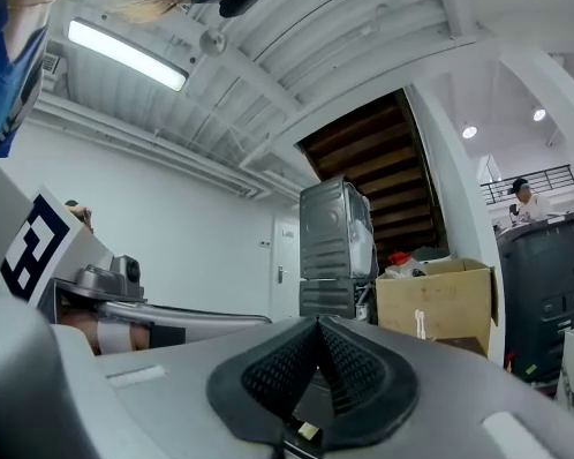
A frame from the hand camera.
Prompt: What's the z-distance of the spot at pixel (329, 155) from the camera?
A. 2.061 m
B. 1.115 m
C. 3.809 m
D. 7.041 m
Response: A.

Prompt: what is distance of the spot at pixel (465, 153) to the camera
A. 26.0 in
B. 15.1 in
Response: A.

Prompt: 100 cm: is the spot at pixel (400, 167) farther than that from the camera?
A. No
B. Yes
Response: B.

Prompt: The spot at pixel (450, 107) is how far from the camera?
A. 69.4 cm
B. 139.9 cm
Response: B.

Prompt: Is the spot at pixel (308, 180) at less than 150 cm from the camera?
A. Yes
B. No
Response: B.

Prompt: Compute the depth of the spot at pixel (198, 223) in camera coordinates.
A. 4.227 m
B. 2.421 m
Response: B.

